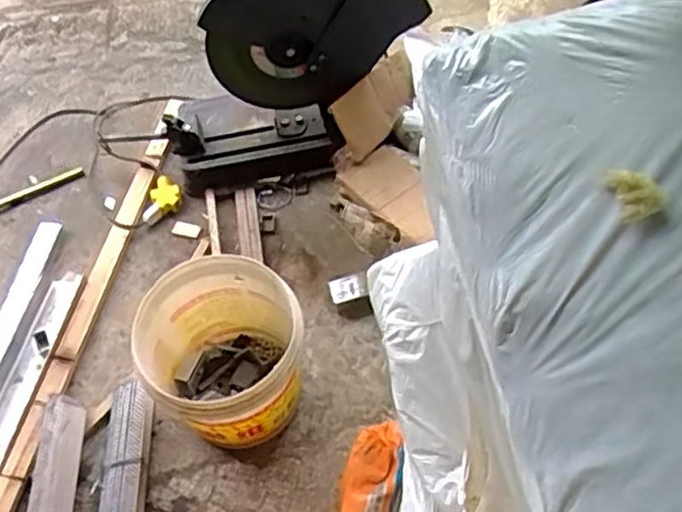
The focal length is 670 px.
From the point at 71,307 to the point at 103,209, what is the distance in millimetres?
280

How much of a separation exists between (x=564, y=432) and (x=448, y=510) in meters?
0.391

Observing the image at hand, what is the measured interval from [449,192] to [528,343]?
6.62 inches

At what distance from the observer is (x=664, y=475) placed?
51.0 cm

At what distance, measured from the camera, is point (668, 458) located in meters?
0.512

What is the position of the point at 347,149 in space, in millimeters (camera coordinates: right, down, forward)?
(15, -236, 1498)

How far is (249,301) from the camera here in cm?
128.6

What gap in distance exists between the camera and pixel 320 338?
4.691 ft

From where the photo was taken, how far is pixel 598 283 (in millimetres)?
559

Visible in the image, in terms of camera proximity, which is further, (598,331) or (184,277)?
(184,277)

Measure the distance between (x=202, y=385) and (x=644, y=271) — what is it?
964 millimetres

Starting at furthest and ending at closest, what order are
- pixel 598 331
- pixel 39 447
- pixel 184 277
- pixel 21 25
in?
pixel 21 25 > pixel 39 447 > pixel 184 277 > pixel 598 331

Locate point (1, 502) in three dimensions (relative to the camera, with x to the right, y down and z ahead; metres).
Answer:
(-0.641, 0.465, 1.266)

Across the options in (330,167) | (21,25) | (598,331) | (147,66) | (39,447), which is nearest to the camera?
(598,331)

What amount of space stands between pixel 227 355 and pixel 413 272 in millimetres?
523

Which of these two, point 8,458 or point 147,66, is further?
point 147,66

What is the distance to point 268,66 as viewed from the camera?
1468 mm

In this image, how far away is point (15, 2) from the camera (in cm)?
240.2

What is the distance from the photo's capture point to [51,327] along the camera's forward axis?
4.841 feet

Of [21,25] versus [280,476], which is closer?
[280,476]

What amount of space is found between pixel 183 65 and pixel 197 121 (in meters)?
0.433

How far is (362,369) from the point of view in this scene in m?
1.353

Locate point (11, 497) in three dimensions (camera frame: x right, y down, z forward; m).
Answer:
(-0.623, 0.456, 1.269)
